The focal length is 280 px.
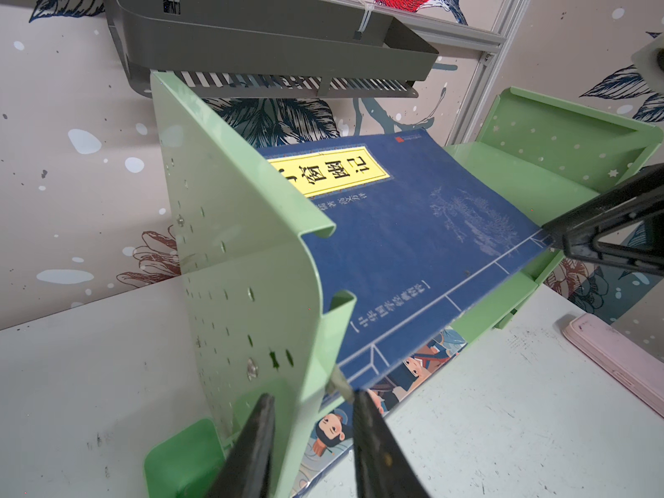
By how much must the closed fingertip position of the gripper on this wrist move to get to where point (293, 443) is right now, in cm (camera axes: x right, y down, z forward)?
(-0.9, 2.8, 2.5)

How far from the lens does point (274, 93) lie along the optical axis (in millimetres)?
303

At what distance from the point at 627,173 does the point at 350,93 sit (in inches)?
14.19

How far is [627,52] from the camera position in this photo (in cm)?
55.4

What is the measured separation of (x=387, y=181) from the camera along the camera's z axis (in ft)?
0.62

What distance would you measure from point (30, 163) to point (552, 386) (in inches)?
32.27

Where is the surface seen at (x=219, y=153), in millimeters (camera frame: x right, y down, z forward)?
(-43, -34, 103)

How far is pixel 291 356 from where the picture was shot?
93 millimetres

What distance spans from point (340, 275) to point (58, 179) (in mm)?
435

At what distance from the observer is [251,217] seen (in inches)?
3.63

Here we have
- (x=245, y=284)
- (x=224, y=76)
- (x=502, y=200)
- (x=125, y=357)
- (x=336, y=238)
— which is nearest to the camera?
(x=245, y=284)

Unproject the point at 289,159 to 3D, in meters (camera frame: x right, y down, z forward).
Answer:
(-0.028, -0.054, 0.177)

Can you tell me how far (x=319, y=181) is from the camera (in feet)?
0.55

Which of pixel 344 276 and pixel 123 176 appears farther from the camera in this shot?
pixel 123 176

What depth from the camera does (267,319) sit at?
103mm

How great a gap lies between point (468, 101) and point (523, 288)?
0.53m

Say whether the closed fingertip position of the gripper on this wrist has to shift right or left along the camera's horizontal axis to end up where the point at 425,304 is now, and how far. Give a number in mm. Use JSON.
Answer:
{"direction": "right", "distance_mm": 50}

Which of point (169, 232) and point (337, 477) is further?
point (169, 232)

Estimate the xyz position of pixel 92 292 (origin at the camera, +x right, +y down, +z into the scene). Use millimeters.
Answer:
(-405, 69, 445)

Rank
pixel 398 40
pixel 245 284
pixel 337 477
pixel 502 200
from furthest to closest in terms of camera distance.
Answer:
pixel 398 40 > pixel 337 477 > pixel 502 200 > pixel 245 284

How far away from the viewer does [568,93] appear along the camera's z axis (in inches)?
24.93

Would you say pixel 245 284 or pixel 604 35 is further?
pixel 604 35

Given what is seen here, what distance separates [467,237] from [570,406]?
483mm

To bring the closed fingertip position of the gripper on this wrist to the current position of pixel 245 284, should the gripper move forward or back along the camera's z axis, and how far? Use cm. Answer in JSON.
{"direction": "forward", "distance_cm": 1.8}

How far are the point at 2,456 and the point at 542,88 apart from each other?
1.07 metres

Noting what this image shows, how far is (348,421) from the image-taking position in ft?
0.79

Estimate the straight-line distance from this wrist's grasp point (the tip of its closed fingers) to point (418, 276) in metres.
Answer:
0.08
